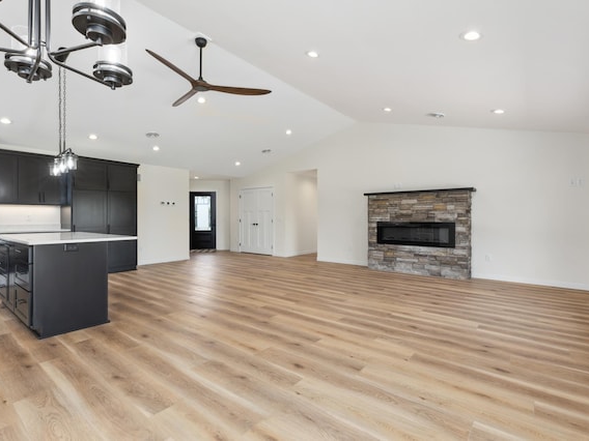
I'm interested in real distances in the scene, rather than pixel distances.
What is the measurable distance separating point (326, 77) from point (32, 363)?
4.33 meters

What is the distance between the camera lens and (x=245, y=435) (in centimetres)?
176

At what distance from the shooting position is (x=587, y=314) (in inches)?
156

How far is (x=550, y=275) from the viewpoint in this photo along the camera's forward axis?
5.56 m

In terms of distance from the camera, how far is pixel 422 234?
660 centimetres

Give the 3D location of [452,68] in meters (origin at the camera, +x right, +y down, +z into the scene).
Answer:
(1.59, -1.53, 3.33)

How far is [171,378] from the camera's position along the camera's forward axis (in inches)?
93.0

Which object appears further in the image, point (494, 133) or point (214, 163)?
point (214, 163)

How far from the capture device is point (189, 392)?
217cm

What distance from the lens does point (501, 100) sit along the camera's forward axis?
4088mm

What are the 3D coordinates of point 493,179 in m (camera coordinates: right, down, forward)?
(3.61, -0.75, 6.03)

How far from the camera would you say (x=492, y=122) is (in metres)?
5.34

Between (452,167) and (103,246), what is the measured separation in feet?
20.1

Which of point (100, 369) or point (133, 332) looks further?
point (133, 332)

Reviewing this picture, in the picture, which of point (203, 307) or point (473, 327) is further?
point (203, 307)

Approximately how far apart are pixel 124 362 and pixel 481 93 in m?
4.66

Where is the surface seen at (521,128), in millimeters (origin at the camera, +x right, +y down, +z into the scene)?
(3767, -1528, 5527)

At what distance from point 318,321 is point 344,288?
1762 mm

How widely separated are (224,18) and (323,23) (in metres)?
1.01

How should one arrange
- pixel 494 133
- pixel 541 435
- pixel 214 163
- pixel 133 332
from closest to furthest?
pixel 541 435 → pixel 133 332 → pixel 494 133 → pixel 214 163

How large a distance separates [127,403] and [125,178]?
20.0 ft

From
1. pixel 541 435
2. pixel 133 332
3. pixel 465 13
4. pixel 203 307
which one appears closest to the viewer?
pixel 541 435

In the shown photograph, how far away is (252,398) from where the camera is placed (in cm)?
212
